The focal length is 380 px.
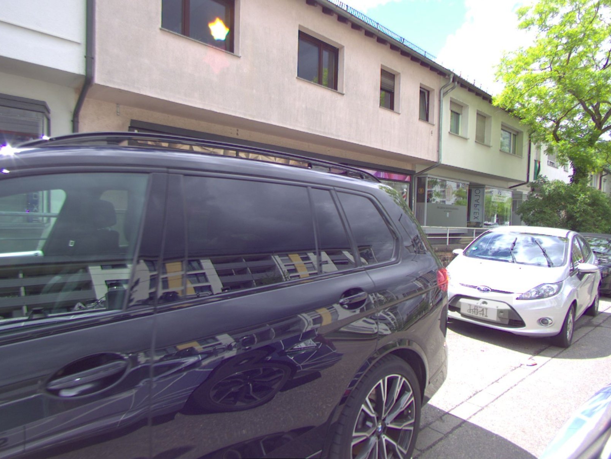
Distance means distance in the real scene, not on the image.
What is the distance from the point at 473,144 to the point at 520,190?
29.1 feet

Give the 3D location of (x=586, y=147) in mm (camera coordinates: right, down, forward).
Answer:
(10433, -2931, 14869)

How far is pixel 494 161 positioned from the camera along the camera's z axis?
18062mm

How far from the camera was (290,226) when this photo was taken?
6.58 feet

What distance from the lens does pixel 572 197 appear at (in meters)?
14.7

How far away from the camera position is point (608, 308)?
7.48 m

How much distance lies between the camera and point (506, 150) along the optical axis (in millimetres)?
19046

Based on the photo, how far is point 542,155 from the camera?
23165 millimetres

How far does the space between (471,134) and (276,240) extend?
16.1m

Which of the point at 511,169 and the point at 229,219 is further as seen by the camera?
the point at 511,169

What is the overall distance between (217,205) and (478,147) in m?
17.4

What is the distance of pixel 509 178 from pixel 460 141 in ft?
25.1

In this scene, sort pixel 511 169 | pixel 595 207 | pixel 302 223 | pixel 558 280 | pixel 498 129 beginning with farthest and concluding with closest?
pixel 511 169
pixel 498 129
pixel 595 207
pixel 558 280
pixel 302 223

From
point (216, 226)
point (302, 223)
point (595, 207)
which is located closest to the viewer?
point (216, 226)

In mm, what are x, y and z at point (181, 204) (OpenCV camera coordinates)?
(-568, -107, 1690)

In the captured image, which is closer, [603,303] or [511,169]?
[603,303]

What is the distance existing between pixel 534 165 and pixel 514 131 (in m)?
3.10

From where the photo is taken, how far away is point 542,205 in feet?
49.3

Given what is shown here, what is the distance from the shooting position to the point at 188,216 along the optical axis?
151 cm

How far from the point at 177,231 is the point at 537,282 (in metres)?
4.79

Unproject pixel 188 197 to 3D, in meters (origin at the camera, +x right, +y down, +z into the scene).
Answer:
(-0.53, -0.14, 1.66)

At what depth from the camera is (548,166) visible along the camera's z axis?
23794mm

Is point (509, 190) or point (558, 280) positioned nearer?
point (558, 280)
